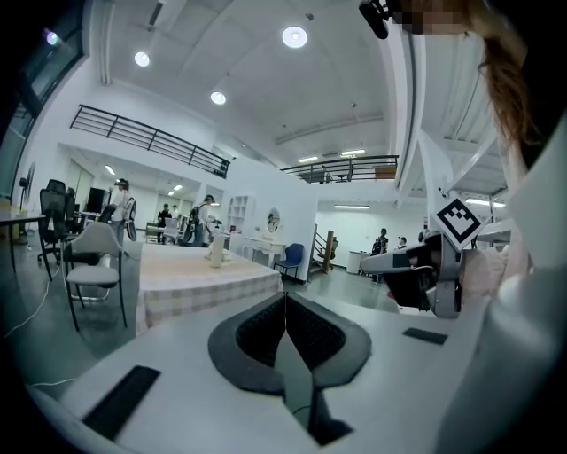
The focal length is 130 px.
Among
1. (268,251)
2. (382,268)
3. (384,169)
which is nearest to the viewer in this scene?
(382,268)

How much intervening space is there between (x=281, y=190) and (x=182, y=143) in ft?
13.810

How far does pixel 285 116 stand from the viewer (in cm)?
511.0

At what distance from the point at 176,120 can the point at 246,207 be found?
4.404 m

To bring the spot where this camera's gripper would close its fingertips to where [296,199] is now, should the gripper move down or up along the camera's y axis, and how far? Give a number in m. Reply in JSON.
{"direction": "up", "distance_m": 0.667}

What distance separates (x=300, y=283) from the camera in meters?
2.652

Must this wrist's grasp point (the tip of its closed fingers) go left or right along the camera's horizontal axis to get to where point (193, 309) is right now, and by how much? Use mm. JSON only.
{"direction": "left", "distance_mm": 343}

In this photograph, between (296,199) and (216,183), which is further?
(216,183)

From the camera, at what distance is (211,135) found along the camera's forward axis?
453.8 centimetres

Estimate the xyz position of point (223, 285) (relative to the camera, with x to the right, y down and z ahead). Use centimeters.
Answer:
(-25.3, 24.8, 50.5)

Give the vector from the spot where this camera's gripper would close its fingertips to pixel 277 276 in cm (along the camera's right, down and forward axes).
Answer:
(-4.9, 26.5, 70.2)

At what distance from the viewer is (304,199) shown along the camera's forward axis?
2910 mm

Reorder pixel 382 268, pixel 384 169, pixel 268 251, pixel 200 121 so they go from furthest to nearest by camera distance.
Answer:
1. pixel 200 121
2. pixel 384 169
3. pixel 268 251
4. pixel 382 268

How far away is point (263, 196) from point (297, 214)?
1229mm

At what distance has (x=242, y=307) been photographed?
1.898ft

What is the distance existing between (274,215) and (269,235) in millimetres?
497

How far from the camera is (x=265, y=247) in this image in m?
2.743

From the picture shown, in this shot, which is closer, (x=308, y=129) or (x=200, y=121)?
(x=200, y=121)

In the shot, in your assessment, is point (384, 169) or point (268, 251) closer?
point (268, 251)

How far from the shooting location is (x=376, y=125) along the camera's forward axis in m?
4.344

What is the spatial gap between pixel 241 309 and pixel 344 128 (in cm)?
733.6

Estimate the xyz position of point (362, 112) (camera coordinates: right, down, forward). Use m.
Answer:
(3.176, -4.608, 3.977)

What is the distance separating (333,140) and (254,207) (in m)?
5.765

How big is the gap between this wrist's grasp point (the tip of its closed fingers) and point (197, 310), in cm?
51.9

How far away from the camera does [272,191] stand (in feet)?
11.414

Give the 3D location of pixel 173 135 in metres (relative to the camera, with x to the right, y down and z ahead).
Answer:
(-3.859, -3.151, 3.309)

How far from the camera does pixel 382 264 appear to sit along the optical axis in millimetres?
169
